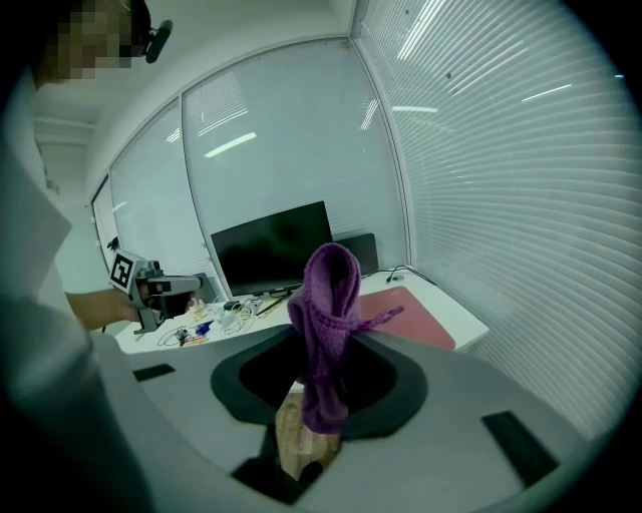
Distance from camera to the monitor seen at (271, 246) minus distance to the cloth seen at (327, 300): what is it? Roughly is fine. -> around 60 cm
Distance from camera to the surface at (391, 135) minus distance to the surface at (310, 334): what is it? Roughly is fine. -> around 59 cm
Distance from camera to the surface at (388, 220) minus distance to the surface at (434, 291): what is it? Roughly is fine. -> around 24 cm
